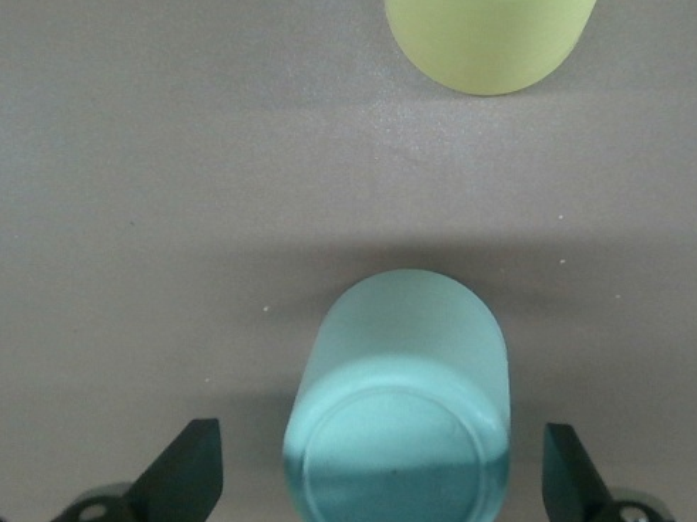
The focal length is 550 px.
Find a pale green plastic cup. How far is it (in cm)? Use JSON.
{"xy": [396, 437], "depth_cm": 12.9}
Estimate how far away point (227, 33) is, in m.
0.20
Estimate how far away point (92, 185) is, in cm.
21.0
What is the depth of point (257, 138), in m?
0.21
